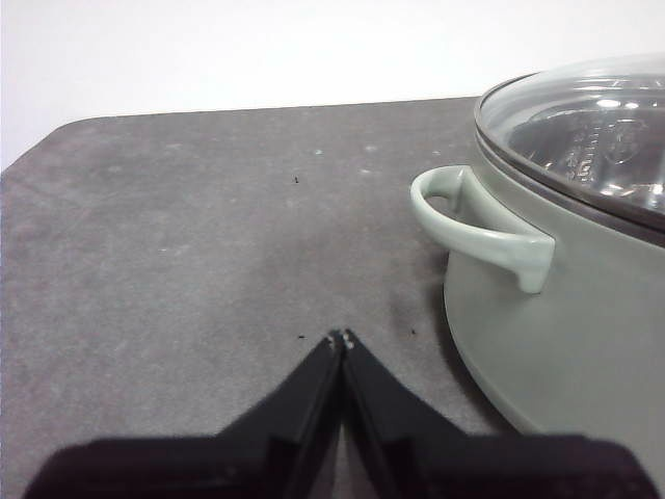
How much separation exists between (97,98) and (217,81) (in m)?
0.18

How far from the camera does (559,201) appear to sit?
0.559ft

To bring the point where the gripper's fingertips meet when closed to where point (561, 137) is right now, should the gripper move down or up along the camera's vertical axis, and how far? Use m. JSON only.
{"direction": "up", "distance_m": 0.095}

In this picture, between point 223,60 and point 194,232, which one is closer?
point 194,232

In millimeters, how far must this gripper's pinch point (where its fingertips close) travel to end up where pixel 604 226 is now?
98

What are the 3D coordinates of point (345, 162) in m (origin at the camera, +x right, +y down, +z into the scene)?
(0.006, -0.104, 0.557)

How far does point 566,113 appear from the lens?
28.4cm

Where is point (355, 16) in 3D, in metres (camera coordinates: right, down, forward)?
(0.022, -0.344, 0.696)

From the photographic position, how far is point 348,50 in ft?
2.36

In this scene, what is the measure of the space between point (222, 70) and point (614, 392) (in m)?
0.69

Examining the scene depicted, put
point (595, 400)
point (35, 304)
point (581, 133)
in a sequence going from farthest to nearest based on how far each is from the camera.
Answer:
point (35, 304) > point (581, 133) > point (595, 400)

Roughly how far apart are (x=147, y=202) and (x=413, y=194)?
360mm

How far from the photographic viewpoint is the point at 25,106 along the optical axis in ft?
2.36

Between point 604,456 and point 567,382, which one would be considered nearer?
point 604,456

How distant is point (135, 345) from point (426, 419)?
0.27 metres

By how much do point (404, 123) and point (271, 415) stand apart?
63.1 cm

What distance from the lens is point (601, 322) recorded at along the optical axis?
16.6cm

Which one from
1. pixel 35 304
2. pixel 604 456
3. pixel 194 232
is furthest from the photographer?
pixel 194 232

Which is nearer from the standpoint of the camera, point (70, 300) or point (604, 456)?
point (604, 456)

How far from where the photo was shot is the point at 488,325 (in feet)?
0.73

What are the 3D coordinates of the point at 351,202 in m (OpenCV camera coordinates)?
(0.011, -0.048, 0.471)

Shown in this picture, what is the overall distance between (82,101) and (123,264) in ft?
1.52

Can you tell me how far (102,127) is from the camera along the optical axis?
0.70m

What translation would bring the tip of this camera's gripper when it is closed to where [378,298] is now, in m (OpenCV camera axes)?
(0.028, 0.009, 0.211)

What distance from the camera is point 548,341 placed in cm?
18.9

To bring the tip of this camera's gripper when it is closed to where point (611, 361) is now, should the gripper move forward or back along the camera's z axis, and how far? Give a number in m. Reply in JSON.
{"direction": "forward", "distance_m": 0.035}

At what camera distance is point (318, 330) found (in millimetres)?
318
